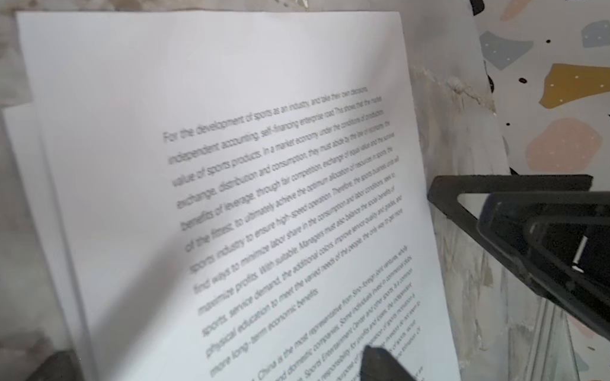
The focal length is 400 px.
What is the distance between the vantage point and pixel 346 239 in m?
0.192

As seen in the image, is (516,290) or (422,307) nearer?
(422,307)

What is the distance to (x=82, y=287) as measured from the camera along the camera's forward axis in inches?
3.70

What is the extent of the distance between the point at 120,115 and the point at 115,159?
0.037 ft

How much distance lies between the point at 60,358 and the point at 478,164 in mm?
319

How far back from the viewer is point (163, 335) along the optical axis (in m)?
0.114

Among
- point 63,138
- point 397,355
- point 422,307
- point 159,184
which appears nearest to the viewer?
point 63,138

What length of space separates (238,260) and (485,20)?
0.376 metres

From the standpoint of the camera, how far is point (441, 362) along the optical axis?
0.272 meters

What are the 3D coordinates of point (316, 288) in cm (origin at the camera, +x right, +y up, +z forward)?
(0.3, -3.7, 17.3)

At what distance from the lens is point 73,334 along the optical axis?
0.303ft

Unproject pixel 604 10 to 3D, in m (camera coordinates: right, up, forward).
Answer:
(0.236, 0.141, 0.377)

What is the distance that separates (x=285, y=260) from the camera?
157mm

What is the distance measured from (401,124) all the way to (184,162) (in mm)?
151

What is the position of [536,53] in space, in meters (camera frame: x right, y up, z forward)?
(0.204, 0.120, 0.413)

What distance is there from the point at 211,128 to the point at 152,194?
0.097 feet

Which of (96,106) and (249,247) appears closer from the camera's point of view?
(96,106)

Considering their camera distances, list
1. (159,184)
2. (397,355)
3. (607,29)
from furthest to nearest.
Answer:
(607,29) > (397,355) > (159,184)

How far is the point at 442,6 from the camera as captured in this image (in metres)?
0.295

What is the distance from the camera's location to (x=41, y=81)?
0.084m

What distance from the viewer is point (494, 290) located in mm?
357

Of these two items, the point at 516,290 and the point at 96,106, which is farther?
the point at 516,290
